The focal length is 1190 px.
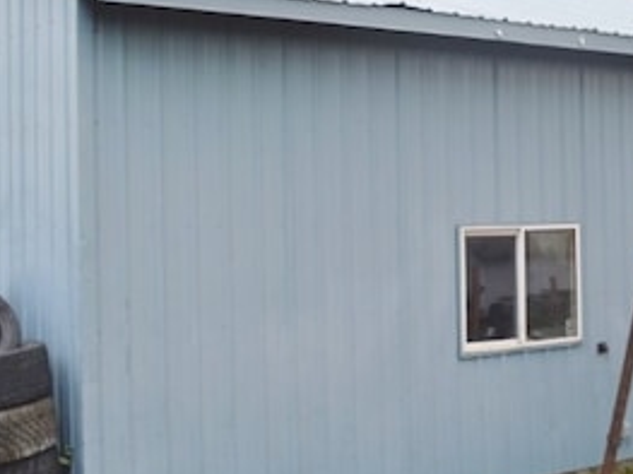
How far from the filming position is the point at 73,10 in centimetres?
619

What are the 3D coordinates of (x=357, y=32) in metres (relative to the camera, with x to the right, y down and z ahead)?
(0.25, -1.24, 7.17)

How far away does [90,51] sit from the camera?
20.3 feet

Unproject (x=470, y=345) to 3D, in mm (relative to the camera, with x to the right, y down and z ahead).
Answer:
(1008, 704, 7724)

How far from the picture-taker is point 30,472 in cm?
599

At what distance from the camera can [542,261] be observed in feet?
26.7

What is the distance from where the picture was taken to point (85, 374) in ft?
20.0

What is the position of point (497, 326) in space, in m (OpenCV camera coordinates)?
(1.20, 0.59, 7.86)

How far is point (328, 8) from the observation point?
6705 millimetres

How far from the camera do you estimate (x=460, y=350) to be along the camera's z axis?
7.65 metres

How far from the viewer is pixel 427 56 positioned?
24.7 ft

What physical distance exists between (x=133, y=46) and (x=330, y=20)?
1.14 meters

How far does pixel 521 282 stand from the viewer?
799 cm
